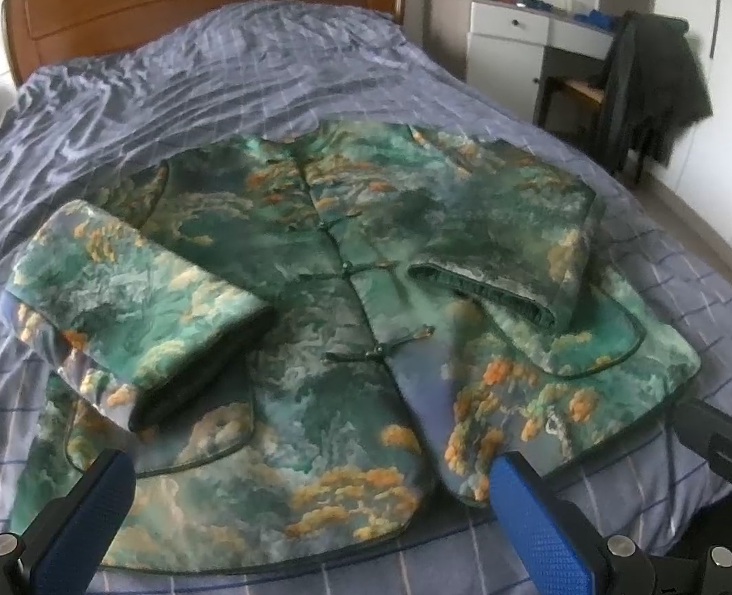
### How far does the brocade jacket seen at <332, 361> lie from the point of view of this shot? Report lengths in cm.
29.6 centimeters

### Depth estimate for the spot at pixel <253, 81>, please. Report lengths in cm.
104.8 centimeters

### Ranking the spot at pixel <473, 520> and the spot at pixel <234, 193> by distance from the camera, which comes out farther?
the spot at pixel <234, 193>

